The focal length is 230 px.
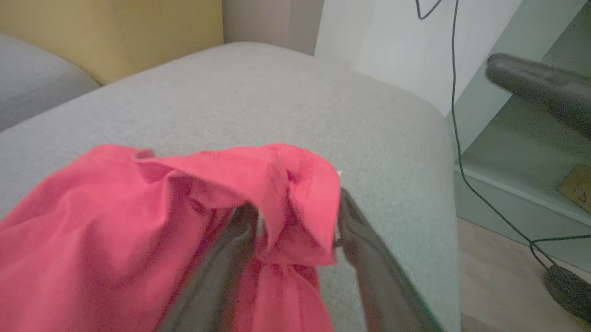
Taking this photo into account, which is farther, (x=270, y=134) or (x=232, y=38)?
(x=232, y=38)

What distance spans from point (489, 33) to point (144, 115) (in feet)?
2.54

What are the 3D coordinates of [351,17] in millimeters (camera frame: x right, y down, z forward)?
(163, -467, 649)

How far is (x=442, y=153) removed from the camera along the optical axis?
31.0cm

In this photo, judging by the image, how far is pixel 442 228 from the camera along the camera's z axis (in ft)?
0.73

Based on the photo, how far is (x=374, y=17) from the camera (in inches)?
24.74

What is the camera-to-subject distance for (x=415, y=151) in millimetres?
302

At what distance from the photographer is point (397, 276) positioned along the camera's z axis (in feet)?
0.21

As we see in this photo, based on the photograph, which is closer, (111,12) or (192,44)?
(111,12)

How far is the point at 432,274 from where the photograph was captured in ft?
0.62

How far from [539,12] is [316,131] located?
62.0 centimetres

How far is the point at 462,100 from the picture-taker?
25.00 inches

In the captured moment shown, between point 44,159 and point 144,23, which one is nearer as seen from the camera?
point 44,159

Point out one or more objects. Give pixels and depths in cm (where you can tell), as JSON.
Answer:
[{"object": "black cable", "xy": [455, 115]}, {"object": "garment", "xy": [116, 222]}, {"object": "pale shelf", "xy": [517, 184], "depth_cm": 65.5}]

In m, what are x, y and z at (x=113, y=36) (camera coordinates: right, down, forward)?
(-0.329, -0.254, 0.389)

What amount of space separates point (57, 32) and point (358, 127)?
594 mm

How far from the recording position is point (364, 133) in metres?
0.31

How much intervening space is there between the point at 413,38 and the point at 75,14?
0.77m
